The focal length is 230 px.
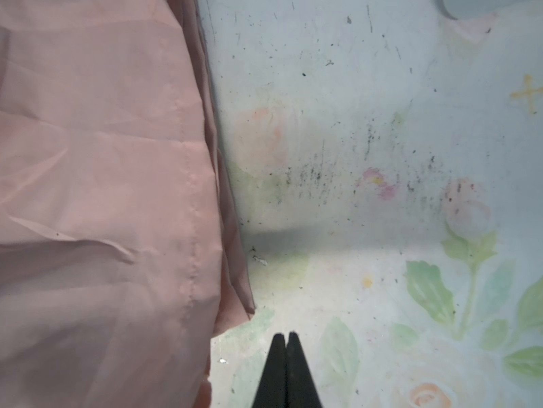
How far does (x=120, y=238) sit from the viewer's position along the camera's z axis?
0.552 ft

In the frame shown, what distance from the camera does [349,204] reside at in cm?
17.0

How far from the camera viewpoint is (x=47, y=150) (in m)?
0.173

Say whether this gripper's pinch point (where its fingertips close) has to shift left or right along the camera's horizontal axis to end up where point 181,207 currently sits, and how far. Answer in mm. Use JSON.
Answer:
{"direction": "left", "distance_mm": 70}

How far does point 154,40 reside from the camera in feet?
0.573

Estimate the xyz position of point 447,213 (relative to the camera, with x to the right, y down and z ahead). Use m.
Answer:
(0.131, 0.007, 0.164)

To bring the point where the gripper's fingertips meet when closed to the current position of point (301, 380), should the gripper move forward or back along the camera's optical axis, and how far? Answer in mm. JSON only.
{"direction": "back", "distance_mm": 26}

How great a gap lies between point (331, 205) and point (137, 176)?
143 millimetres

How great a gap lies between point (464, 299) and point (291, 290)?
13.0 centimetres

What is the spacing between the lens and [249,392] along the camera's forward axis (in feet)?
0.570

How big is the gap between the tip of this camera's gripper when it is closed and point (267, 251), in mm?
84

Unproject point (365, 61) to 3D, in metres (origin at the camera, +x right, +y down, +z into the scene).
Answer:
(0.070, -0.099, 0.170)

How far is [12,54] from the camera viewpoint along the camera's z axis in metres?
0.174

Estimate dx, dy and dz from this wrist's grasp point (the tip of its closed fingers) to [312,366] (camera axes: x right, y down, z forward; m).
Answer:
(0.028, 0.062, 0.078)

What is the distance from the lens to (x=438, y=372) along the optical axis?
0.163 meters

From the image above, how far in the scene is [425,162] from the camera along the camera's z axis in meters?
0.166

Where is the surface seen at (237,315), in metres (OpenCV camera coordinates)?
(-0.026, 0.079, 0.174)

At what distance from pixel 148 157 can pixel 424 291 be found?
22.4 centimetres

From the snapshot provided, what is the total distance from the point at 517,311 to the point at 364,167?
152mm

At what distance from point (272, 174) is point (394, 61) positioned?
0.119 m

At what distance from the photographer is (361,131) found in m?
0.170

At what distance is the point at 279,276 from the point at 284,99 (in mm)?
124
